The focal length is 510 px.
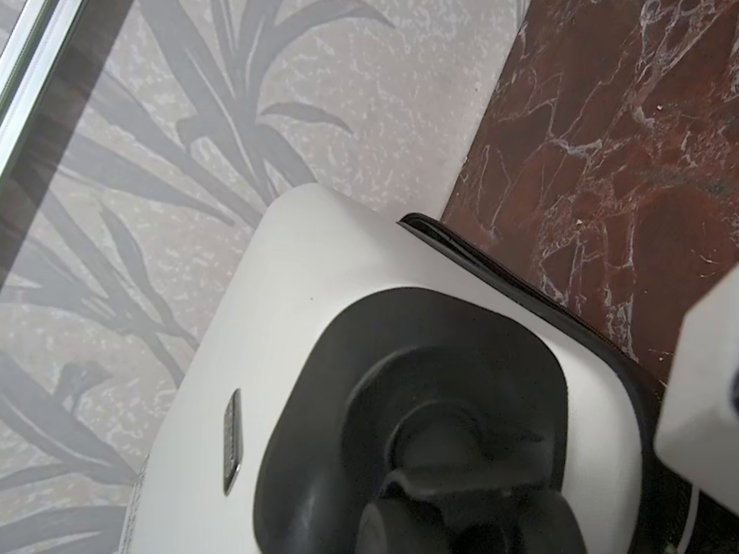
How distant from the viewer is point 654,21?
0.43 metres

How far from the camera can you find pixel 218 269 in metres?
0.61

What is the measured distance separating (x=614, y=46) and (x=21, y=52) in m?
0.50

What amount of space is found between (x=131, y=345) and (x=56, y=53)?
0.25 meters

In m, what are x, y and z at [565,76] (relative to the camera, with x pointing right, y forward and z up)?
(0.203, 0.520, 0.193)

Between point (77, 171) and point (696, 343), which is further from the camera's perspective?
point (77, 171)

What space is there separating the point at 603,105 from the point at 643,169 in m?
0.10

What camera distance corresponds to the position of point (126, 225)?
57.7cm

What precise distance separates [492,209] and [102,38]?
0.38m

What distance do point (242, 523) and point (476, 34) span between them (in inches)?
25.72

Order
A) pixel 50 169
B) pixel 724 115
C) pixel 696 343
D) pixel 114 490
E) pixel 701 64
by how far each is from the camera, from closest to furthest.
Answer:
pixel 696 343 → pixel 724 115 → pixel 701 64 → pixel 50 169 → pixel 114 490

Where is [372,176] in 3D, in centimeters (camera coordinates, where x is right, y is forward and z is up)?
(1.1, 65.4, 11.1)

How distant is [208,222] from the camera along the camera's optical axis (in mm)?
602

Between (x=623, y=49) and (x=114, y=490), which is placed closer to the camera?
(x=623, y=49)

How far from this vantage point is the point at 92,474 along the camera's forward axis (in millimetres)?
584

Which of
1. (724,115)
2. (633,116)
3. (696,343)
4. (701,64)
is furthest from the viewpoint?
(633,116)

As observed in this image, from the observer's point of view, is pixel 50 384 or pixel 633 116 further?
pixel 50 384

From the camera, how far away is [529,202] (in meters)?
0.49

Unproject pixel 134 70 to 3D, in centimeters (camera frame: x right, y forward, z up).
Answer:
(-20.6, 56.9, 17.5)

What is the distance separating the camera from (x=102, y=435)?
0.58 metres

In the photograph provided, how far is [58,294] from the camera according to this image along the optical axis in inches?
22.20

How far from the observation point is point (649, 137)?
1.247ft

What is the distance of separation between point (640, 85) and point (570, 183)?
93mm
